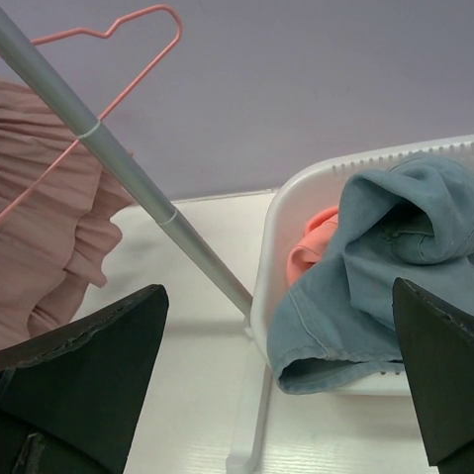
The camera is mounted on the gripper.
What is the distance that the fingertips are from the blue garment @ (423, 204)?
17.8 cm

